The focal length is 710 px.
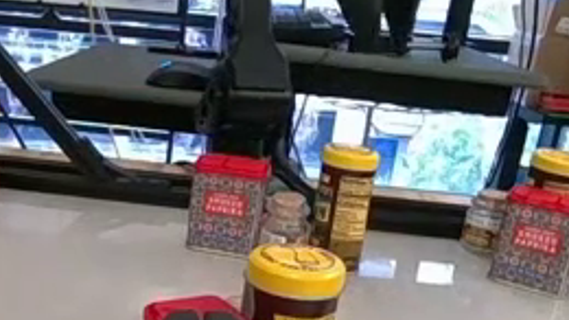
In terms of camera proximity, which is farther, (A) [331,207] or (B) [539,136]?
(B) [539,136]

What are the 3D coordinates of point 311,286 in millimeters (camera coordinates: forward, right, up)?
(349, 12, -61)

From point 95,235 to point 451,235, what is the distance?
1.244 ft

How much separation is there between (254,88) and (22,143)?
1.008 ft

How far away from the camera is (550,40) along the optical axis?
2.589 metres

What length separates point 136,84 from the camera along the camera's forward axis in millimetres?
1186

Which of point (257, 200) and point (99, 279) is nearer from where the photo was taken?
point (99, 279)

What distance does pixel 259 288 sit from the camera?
34.9 centimetres

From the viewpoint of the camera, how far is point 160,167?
817 millimetres

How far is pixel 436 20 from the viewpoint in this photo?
1.530 metres

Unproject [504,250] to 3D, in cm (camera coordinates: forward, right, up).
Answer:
(67.9, 18.9, -8.2)

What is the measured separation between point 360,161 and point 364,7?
5.79 inches

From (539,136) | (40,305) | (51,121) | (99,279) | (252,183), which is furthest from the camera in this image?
(539,136)

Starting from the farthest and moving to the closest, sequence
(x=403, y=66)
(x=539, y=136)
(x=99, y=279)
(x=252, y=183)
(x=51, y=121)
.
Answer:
(x=539, y=136) > (x=403, y=66) > (x=51, y=121) > (x=252, y=183) > (x=99, y=279)

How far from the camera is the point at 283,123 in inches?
29.44

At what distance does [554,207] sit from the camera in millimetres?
657

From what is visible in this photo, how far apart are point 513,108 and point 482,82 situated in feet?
0.289

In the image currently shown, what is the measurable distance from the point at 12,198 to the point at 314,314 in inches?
18.34

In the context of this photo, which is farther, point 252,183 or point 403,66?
point 403,66

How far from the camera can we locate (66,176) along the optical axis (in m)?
0.761

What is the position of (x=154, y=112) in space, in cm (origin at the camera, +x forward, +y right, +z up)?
(113.8, -21.0, 7.6)

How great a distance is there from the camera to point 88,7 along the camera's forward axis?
336.5cm

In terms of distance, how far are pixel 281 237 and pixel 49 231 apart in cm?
21.3
